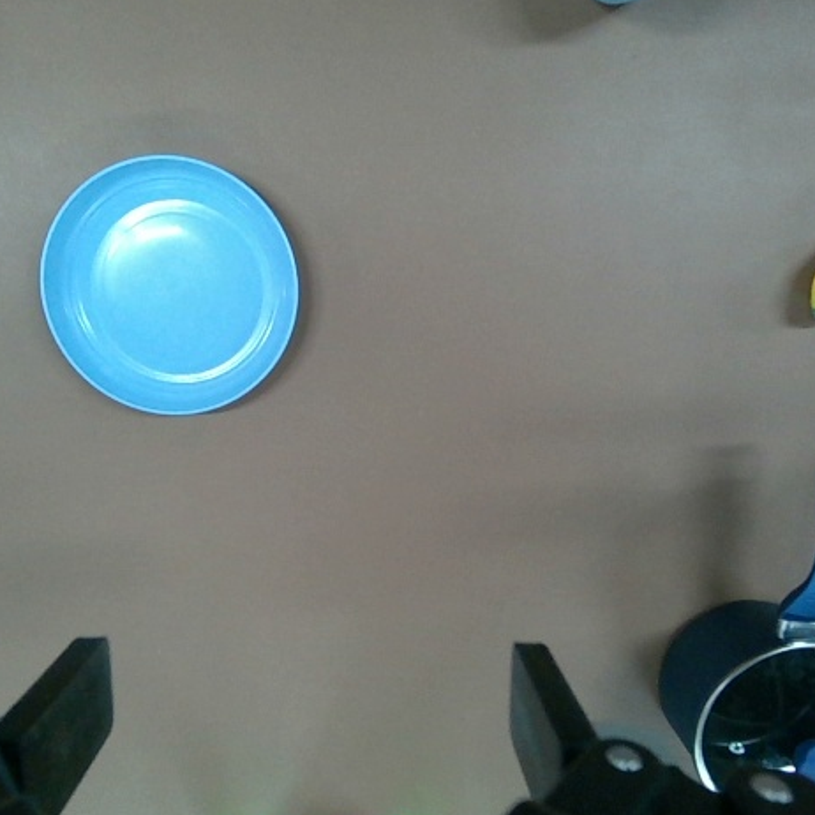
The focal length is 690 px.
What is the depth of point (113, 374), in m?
0.56
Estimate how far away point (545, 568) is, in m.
0.61
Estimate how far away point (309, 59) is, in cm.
51.9
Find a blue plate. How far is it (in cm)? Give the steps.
Pixel: (170, 284)
Edge pixels: (39, 285), (299, 285)
Apparent size = 299 - 39 = 260 px
Physical size ≈ 20.3 cm
Distance = focal length · physical size / apparent size = 690 · 20.3 / 260 = 53.9 cm
